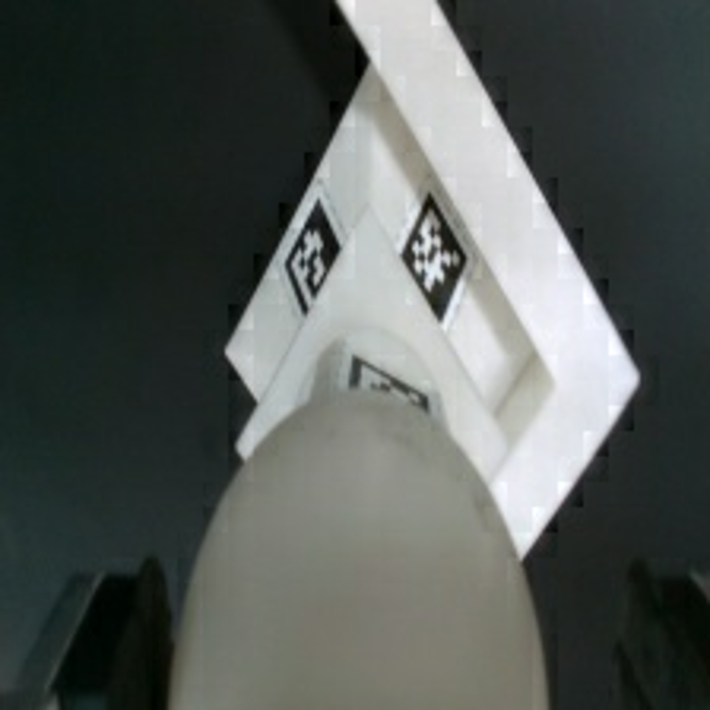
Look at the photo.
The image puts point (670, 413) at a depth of 20 cm.
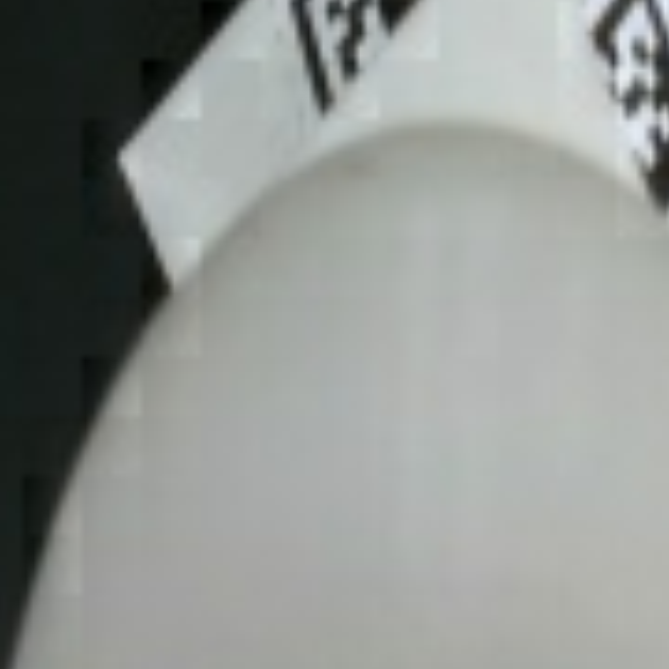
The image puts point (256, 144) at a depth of 20 cm.
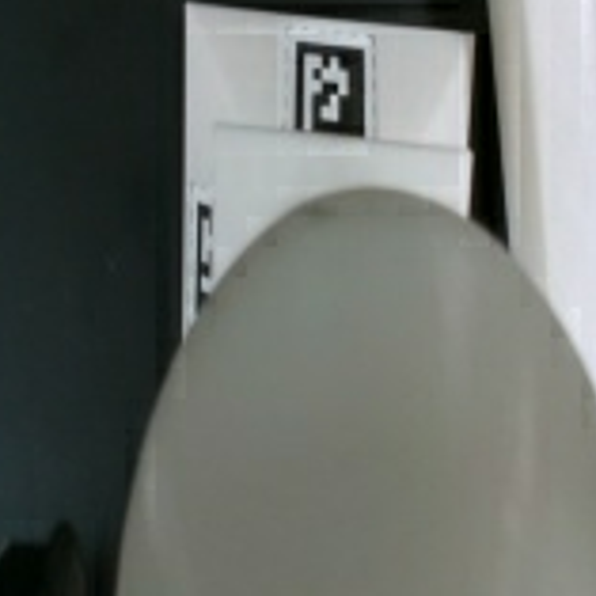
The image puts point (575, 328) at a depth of 17 cm.
